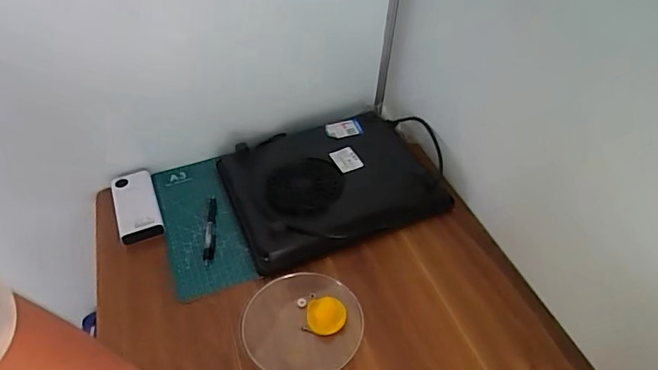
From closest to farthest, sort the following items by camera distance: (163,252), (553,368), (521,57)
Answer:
(553,368)
(163,252)
(521,57)

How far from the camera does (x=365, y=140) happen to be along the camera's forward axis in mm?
867

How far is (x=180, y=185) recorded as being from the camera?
866 mm

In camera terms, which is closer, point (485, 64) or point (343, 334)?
point (343, 334)

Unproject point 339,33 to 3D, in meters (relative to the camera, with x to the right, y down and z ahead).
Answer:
(0.016, -0.232, 0.735)

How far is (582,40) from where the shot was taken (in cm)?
102.8

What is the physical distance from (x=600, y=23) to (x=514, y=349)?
723mm

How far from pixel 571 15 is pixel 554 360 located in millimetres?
699

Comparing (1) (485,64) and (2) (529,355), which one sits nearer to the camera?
(2) (529,355)

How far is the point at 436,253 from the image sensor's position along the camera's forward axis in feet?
2.389

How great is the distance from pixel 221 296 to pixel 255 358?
0.113 metres

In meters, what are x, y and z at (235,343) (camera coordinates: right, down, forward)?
(-0.124, 0.210, 0.637)

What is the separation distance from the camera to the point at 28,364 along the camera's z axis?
1.051ft

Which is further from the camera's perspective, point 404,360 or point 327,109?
point 327,109

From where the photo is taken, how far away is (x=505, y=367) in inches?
24.32

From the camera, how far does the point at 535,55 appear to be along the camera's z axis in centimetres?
102.5

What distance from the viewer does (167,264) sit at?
0.754 m

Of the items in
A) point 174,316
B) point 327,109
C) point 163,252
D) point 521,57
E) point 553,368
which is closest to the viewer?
point 553,368

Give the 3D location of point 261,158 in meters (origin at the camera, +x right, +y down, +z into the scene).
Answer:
(-0.120, -0.048, 0.855)

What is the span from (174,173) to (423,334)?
52.5cm

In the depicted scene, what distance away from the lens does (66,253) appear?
903 mm

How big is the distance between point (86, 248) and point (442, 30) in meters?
0.807

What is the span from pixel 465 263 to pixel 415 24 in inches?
18.74
